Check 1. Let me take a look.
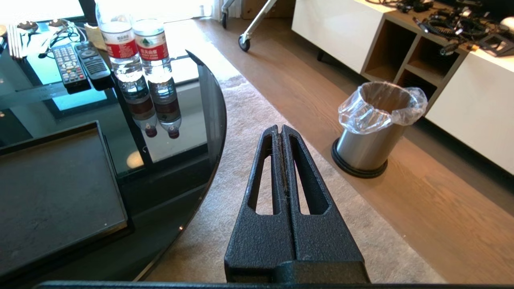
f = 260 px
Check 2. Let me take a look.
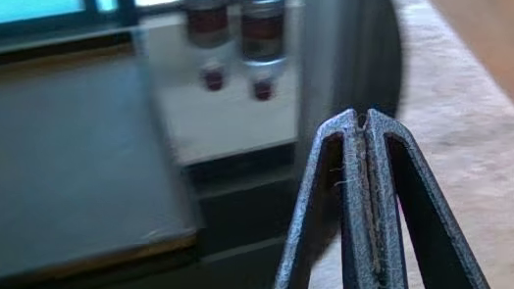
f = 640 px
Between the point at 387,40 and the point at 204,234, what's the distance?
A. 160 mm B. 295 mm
B
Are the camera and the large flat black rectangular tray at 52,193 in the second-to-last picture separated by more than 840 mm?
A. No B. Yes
A
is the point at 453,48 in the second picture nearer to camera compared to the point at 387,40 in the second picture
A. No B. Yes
A
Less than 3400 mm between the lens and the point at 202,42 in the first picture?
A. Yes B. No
A
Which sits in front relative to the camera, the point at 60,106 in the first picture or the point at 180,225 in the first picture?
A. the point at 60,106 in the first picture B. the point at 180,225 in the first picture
B
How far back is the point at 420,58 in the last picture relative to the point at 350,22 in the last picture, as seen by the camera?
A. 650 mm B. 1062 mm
A
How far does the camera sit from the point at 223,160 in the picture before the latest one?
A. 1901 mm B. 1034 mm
B
